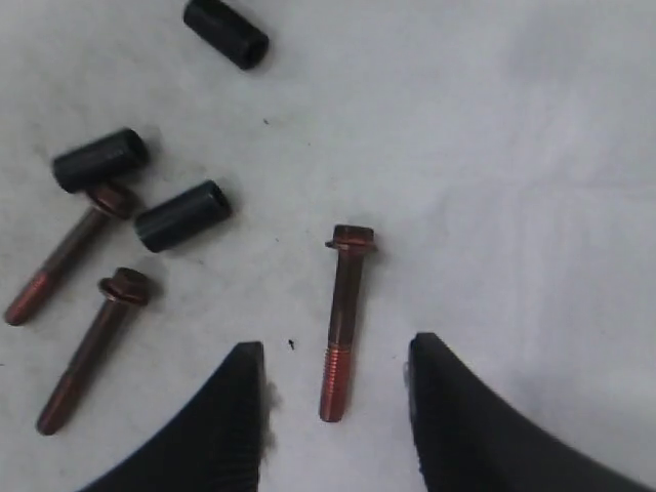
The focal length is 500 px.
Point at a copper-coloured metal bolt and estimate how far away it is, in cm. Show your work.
Location: (113, 200)
Endpoints: (7, 309), (124, 188)
Size in the image = √((124 − 7)² + (309 − 188)²) = 168 px
True size ≈ 6.6 cm
Distance = focal length × true size ÷ size in the image = 500 × 6.6 ÷ 168 = 19.6 cm
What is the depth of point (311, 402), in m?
0.190
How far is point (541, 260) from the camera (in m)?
0.183
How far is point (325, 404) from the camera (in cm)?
18.5
